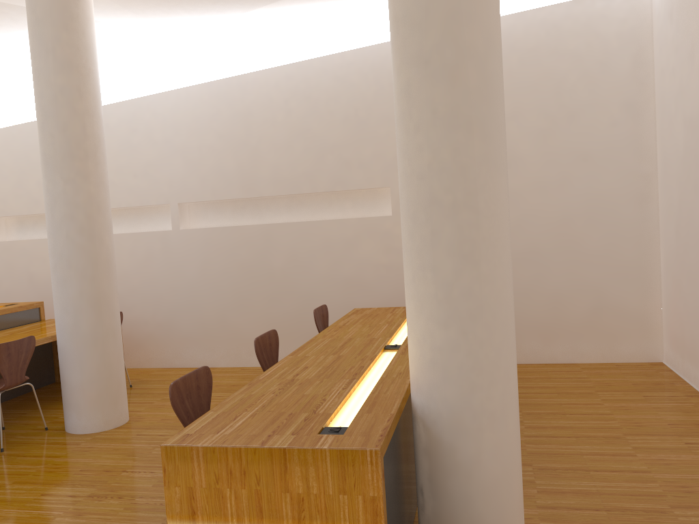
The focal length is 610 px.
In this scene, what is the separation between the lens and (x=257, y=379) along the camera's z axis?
289 cm

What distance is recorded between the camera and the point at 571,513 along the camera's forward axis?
2641 mm

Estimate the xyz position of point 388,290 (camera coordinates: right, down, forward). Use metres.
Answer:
(0.36, 0.26, 5.56)

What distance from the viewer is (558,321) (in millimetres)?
5257

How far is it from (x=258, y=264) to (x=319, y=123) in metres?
1.45

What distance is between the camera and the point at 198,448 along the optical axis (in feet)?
6.66

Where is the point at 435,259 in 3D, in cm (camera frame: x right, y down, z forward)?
(32, -1, 225)

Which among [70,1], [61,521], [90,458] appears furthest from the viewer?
[70,1]

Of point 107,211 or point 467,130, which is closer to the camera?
point 467,130

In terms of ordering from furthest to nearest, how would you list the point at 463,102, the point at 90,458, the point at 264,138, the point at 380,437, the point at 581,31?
1. the point at 264,138
2. the point at 581,31
3. the point at 90,458
4. the point at 463,102
5. the point at 380,437

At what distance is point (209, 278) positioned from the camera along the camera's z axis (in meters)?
5.94

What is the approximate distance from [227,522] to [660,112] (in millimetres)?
4541

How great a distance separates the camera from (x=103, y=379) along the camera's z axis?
13.8ft

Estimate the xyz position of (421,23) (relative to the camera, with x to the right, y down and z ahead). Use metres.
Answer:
(0.26, -0.87, 2.20)

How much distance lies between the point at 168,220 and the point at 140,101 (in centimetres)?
120

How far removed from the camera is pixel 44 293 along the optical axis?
6358 millimetres

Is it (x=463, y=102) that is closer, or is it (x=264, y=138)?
(x=463, y=102)

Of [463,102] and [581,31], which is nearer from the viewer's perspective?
[463,102]

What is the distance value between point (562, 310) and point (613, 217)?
88cm

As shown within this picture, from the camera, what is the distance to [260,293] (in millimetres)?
5836

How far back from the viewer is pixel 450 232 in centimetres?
222

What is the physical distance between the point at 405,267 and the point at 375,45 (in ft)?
11.9

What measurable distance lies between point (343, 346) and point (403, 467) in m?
1.19
